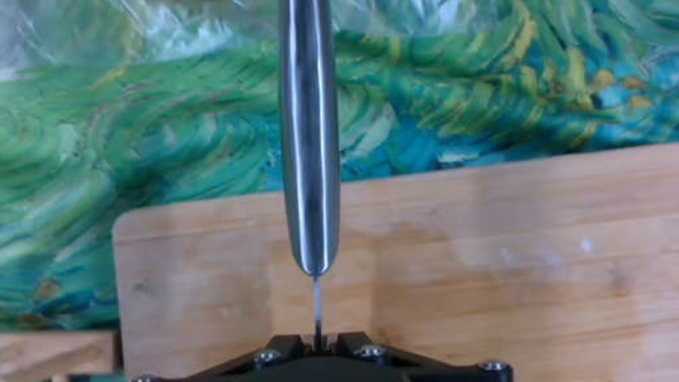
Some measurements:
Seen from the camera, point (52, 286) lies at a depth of 25.4 cm.
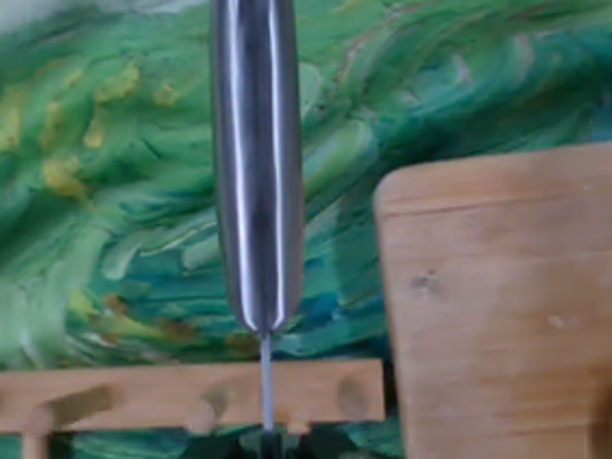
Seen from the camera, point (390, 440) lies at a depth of 36.6 cm.
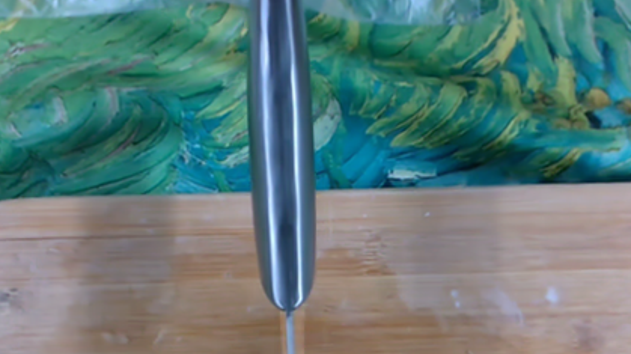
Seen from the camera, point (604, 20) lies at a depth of 27.4 cm.
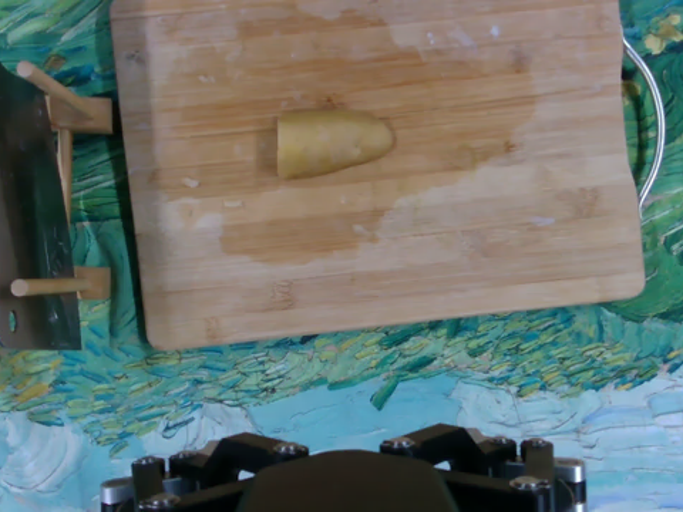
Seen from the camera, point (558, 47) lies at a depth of 42.5 cm.
